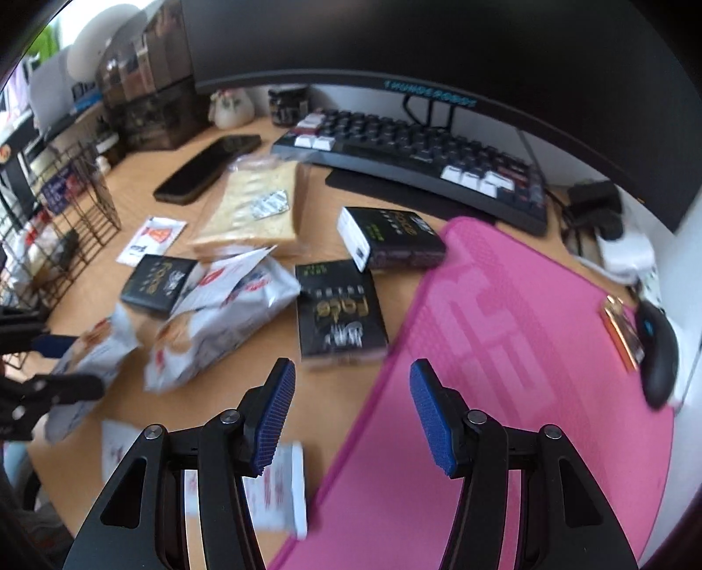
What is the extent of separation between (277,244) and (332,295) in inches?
2.50

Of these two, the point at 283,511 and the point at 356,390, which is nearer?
the point at 283,511

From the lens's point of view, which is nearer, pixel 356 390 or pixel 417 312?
pixel 356 390

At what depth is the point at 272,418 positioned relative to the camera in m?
0.085

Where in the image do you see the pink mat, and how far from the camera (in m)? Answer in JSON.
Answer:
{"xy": [527, 351], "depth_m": 0.151}

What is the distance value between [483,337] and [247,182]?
233 millimetres

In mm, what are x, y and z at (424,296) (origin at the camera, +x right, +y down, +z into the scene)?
(49, 1, 175)

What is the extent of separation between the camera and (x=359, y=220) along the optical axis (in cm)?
16.5

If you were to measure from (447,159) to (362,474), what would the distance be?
27.4 cm

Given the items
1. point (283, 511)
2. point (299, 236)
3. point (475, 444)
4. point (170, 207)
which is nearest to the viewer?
point (475, 444)

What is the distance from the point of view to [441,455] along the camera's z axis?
0.070 metres

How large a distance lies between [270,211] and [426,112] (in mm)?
239

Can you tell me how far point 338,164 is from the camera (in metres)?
0.256

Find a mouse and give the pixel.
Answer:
(658, 351)

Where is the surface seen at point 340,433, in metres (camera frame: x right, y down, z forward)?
(-0.005, 0.074, 0.130)

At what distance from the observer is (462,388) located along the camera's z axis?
14.0 centimetres

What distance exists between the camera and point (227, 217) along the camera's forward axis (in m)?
0.197

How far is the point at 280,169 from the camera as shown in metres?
0.231

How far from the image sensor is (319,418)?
135mm
